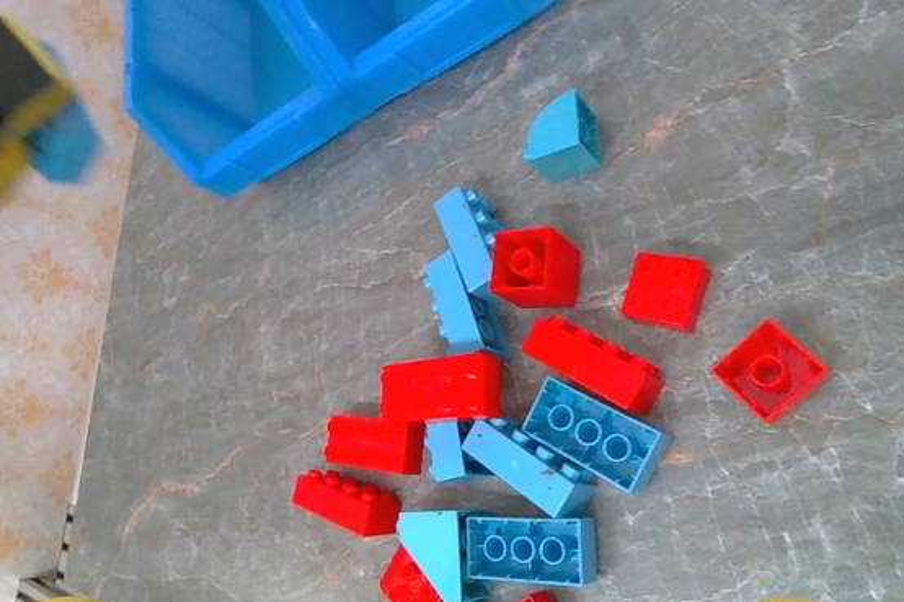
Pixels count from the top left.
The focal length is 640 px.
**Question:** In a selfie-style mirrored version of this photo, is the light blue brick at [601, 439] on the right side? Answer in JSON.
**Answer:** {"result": "no"}

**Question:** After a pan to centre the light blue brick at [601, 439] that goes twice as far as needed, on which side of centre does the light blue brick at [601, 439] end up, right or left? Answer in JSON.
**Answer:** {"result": "left"}

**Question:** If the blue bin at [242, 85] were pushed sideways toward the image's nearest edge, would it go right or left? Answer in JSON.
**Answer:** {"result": "left"}

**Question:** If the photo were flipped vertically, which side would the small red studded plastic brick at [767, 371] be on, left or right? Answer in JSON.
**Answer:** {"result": "right"}

